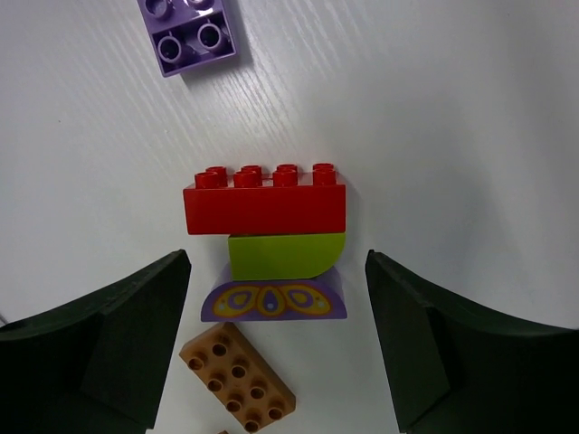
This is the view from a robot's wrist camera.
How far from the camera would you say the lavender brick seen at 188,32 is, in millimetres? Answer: about 136 millimetres
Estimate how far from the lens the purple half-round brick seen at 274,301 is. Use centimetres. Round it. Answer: about 15 centimetres
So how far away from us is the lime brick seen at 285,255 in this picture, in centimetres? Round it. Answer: about 14 centimetres
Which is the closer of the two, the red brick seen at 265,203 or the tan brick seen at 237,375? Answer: the red brick
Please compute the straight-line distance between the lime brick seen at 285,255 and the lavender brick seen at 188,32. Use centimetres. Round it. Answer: about 9 centimetres
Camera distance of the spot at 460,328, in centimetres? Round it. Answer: about 7 centimetres
